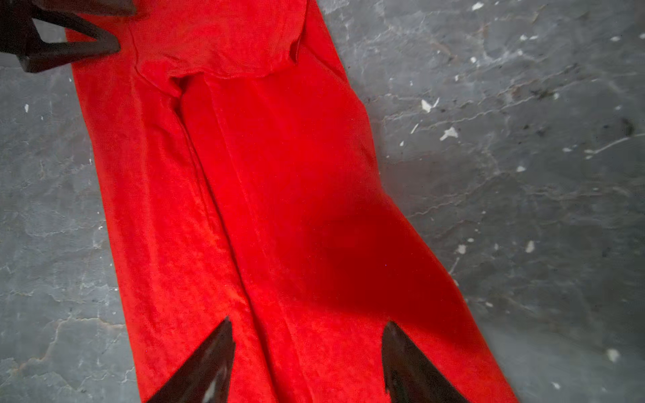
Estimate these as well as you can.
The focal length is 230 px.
Question: So which is further, the spot at (196, 275) or the grey table at (523, 175)?
Answer: The spot at (196, 275)

Question: Which is at less depth: the spot at (145, 176) or the spot at (308, 301)?
Answer: The spot at (308, 301)

Question: What's the z-distance of the spot at (197, 238) from the camera? Round it.
Answer: 7 inches

